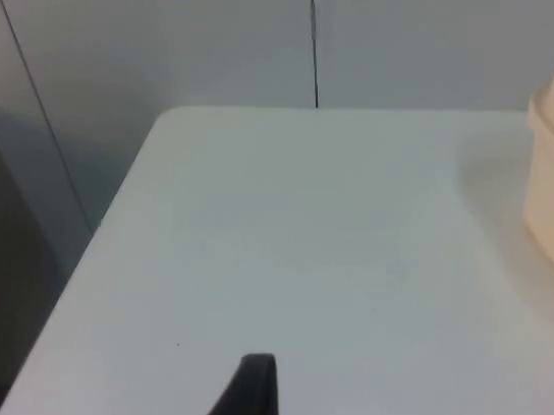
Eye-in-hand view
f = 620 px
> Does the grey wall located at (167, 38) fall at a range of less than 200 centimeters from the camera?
yes
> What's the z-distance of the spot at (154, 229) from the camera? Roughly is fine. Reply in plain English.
The spot at (154, 229) is at a depth of 66 centimeters.
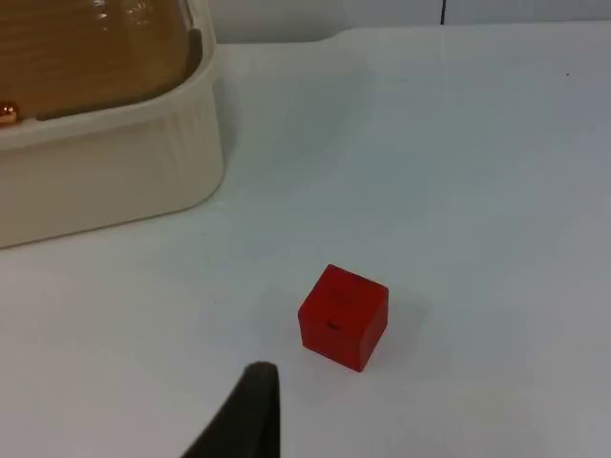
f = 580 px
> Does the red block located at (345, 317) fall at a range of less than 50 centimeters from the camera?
yes
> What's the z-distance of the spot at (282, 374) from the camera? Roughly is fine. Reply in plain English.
The spot at (282, 374) is at a depth of 42 centimeters.
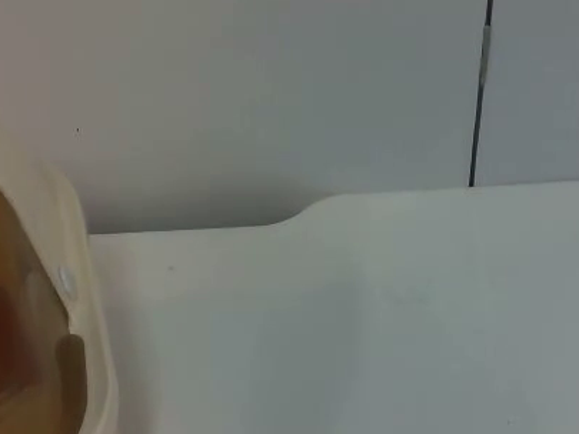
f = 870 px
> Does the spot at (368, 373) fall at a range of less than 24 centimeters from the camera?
no
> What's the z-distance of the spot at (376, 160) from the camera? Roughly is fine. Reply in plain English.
The spot at (376, 160) is at a depth of 66 centimeters.
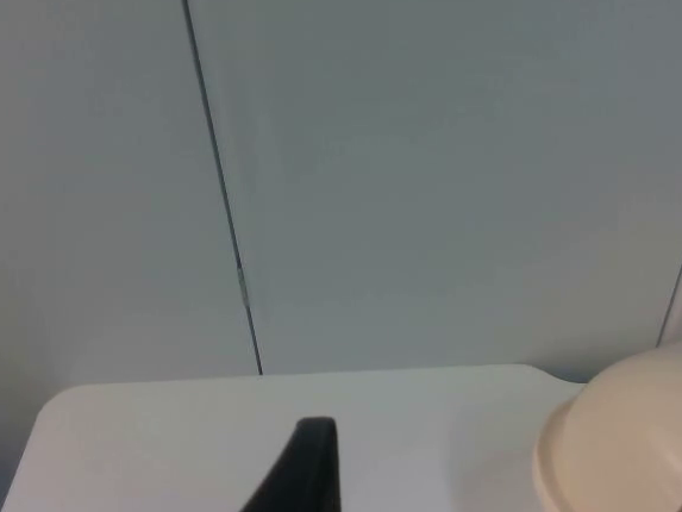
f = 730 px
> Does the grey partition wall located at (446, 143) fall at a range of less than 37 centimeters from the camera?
no
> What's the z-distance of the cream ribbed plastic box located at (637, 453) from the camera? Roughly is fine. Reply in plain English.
The cream ribbed plastic box located at (637, 453) is at a depth of 41 centimeters.
